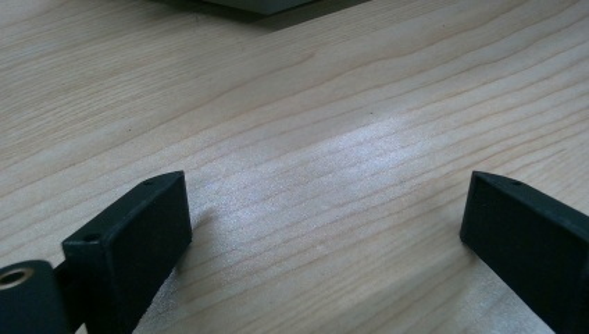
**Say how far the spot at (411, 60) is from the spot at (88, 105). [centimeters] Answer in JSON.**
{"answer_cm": 13.2}

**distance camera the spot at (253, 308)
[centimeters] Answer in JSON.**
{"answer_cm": 8.2}

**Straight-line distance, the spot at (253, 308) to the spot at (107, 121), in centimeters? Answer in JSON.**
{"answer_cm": 8.6}

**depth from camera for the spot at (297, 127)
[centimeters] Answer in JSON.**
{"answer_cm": 11.1}

